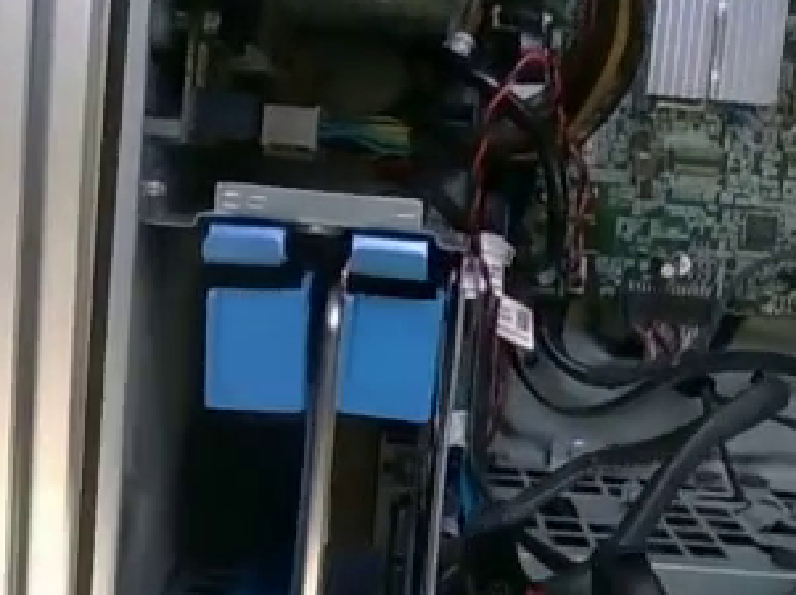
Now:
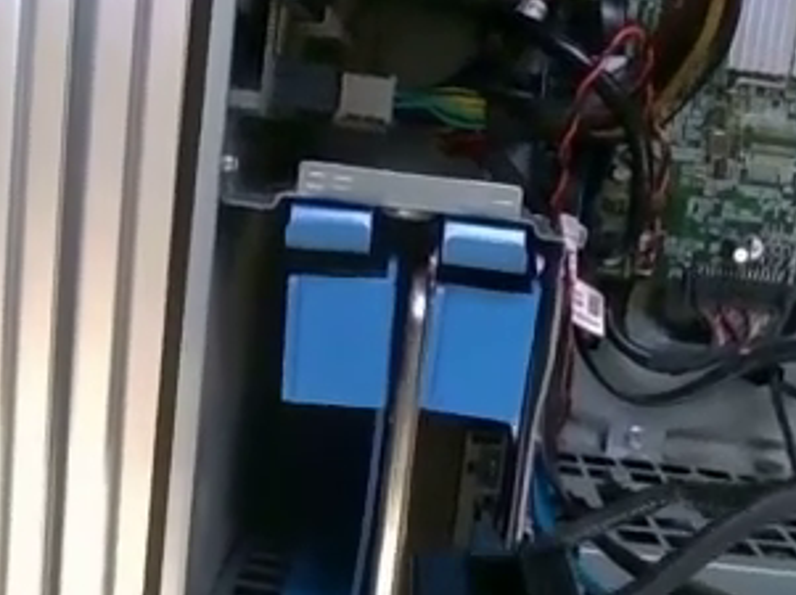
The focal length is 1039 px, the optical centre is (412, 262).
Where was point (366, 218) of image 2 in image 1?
[279, 233]
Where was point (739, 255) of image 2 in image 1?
[666, 271]
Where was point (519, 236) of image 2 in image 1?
[421, 246]
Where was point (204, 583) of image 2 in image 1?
[147, 593]
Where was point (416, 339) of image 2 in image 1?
[332, 347]
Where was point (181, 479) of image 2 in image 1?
[108, 482]
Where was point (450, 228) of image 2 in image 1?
[357, 241]
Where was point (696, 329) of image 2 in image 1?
[631, 344]
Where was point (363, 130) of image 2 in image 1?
[292, 159]
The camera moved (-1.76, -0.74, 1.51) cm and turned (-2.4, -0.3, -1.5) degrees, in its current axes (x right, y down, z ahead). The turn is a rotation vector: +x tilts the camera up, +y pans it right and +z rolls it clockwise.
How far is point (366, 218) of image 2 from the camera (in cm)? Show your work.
Same point in image 1: (279, 233)
Lens distortion: small
Corrected for the turn = (279, 233) rotated by (2.4, 0.3, 1.5) degrees = (286, 186)
Shift in x = 286 - 366 = -80 px
Pixels from centre = 286 - 412 = -126 px
Depth = (focal length × move right - pixels from centre × move ahead) / shift = (1039 × (-1.76) - (-126) × 1.51) / (-80) = (-1828.64 - (-190.26)) / (-80) = -1638.38 / (-80) = 20.5 cm
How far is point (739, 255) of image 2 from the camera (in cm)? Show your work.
Same point in image 1: (666, 271)
Lens distortion: small
Corrected for the turn = (666, 271) rotated by (2.4, 0.3, 1.5) degrees = (672, 234)
Shift in x = 672 - 739 = -67 px
Pixels from centre = 672 - 412 = 260 px
Depth = (focal length × move right - pixels from centre × move ahead) / shift = (1039 × (-1.76) - 260 × 1.51) / (-67) = (-1828.64 - 392.6) / (-67) = -2221.24 / (-67) = 33.2 cm
